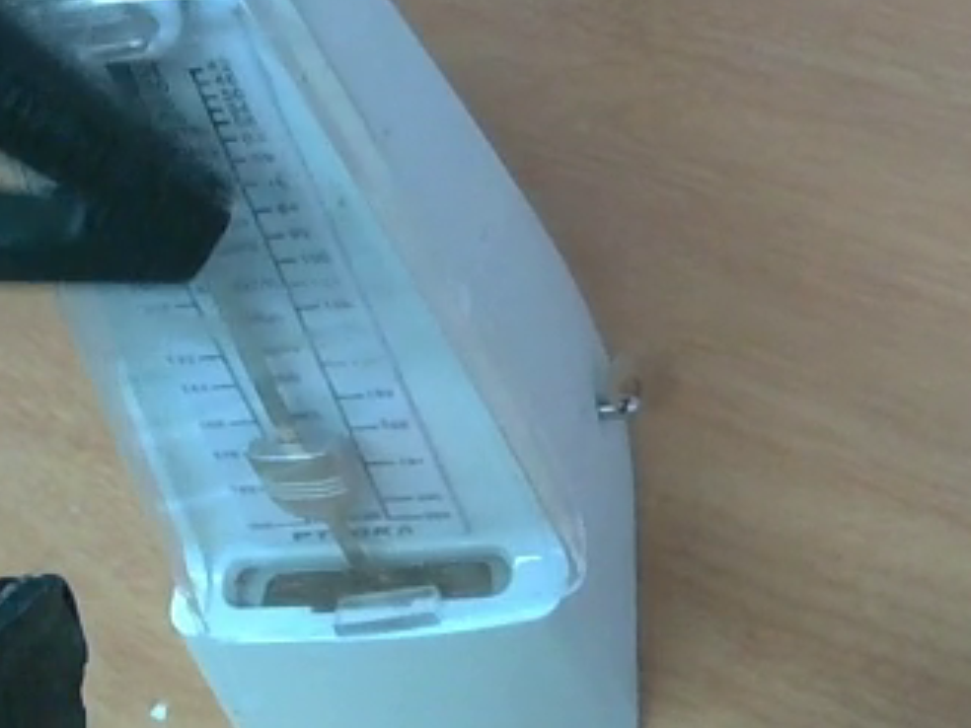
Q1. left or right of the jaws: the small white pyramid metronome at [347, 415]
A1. left

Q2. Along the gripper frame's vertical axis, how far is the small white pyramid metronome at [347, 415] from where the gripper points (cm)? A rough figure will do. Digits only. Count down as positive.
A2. 4

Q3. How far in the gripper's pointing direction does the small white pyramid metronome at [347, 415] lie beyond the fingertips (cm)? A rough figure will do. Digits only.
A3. 9

